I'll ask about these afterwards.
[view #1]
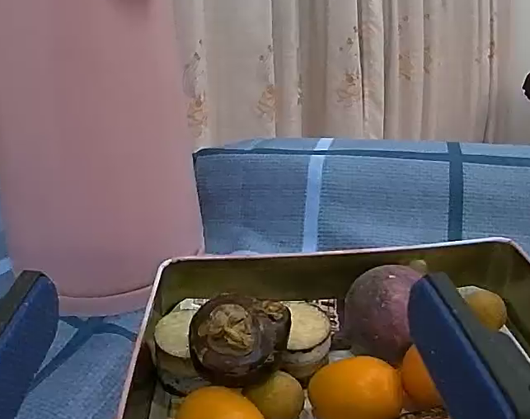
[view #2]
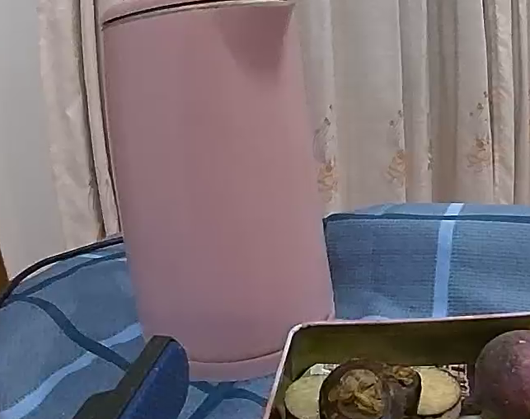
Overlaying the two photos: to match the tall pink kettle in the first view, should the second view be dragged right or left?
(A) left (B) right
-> A
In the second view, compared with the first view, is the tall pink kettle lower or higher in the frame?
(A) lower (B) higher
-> A
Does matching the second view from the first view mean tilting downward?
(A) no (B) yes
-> A
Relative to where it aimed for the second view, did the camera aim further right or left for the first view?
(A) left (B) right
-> B
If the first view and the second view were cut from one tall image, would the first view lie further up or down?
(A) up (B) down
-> B
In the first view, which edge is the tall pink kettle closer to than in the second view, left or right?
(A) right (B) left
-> B
